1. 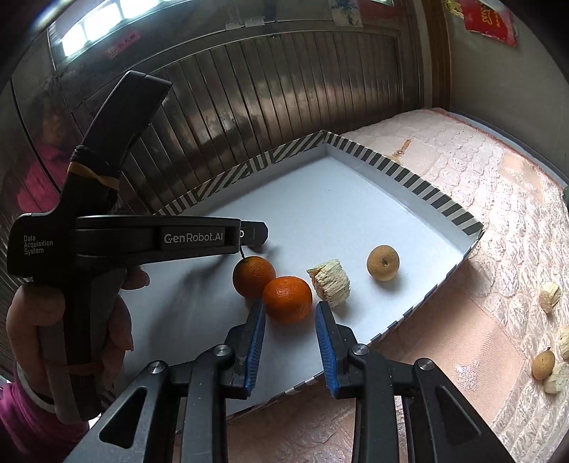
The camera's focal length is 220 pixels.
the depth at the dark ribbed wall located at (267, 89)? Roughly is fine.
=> The depth is 262 mm.
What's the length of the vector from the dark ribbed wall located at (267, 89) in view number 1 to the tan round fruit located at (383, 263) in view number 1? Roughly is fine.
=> Around 297 mm.
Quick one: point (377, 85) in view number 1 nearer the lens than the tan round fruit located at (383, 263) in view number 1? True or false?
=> false
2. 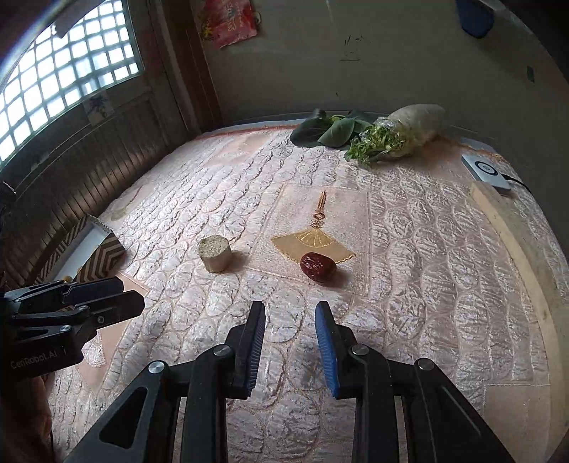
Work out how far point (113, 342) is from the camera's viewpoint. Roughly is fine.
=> 153 mm or so.
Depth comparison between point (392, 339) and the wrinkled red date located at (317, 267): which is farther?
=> I think the wrinkled red date located at (317, 267).
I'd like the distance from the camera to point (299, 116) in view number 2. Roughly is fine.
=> Depth: 547 mm.
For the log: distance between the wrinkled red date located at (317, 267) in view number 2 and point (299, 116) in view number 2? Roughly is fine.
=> Looks like 564 mm.
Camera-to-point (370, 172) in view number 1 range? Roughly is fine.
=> Maybe 214 mm.
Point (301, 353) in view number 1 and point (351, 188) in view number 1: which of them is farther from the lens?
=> Point (351, 188) in view number 1 is the more distant one.
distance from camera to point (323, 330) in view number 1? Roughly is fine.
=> Close to 93 mm.
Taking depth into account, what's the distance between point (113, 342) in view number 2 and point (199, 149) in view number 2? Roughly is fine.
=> Best guess: 463 mm.
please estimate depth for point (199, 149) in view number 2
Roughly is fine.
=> It's about 464 mm away.
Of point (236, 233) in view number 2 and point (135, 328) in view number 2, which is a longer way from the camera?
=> Point (236, 233) in view number 2.
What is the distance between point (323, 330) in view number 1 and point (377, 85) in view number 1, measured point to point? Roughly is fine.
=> Looks like 499 mm.
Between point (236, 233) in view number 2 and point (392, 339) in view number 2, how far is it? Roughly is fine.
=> Estimated: 173 mm.
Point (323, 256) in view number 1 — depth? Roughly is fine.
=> Point (323, 256) in view number 1 sits about 176 mm away.
